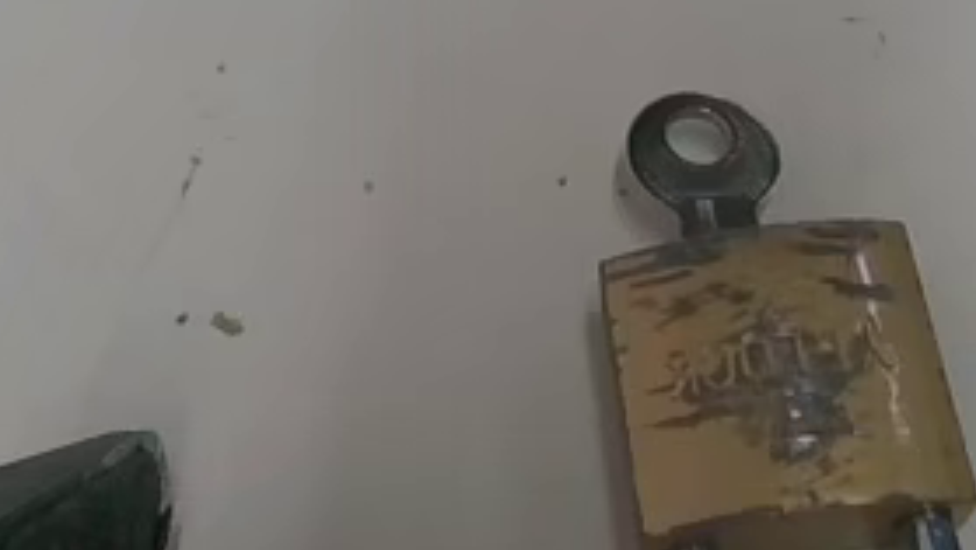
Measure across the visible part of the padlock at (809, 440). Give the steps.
True size ≈ 2.3 cm
Endpoints: (630, 477), (952, 412)
Apparent size = sqrt((952 - 630)^2 + (477 - 412)^2) = 328 px
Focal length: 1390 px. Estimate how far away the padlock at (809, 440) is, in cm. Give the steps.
Distance from the camera = focal length * true size / apparent size = 1390 * 2.3 / 328 = 9.7 cm
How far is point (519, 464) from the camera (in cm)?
10.7
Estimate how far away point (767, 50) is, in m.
0.123
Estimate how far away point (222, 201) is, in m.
0.120
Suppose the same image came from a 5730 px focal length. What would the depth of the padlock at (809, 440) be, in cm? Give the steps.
Distance from the camera = focal length * true size / apparent size = 5730 * 2.3 / 328 = 40.2 cm
